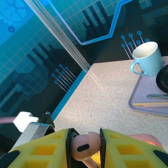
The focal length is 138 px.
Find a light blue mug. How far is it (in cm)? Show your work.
Location: (147, 59)
Opposite edges: (145, 75), (149, 41)
Size in the image = sqrt((149 - 145)^2 + (75 - 41)^2) = 34 px
Actual size ≈ 11.8 cm
Depth = focal length * actual size / size in the image = 138 * 11.8 / 34 = 47.9 cm
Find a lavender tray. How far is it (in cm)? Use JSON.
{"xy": [153, 106], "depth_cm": 41.8}
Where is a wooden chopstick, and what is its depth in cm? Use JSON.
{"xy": [160, 103], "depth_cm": 40.7}
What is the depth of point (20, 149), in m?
0.06
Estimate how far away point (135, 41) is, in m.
0.56
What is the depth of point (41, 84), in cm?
73.6
